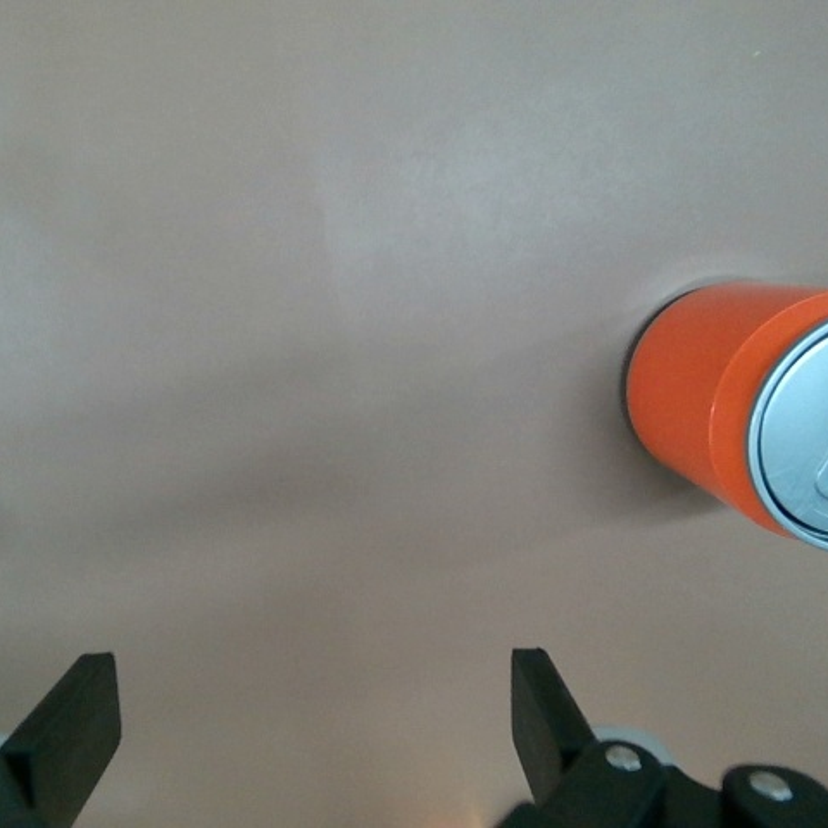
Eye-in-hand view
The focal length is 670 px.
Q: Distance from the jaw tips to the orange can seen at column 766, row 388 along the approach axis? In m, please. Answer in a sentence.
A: Counting only the direction the gripper points, the orange can seen at column 766, row 388 is ahead of the jaw tips by 0.260 m.
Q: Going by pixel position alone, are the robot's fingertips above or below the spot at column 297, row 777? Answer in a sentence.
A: In the shot, the robot's fingertips are above the spot at column 297, row 777.
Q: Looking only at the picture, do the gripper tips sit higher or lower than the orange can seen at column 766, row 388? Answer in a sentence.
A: In the picture, the gripper tips appear lower than the orange can seen at column 766, row 388.
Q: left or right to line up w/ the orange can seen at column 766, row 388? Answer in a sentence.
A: The side of the gripper that the orange can seen at column 766, row 388 is on is the right.
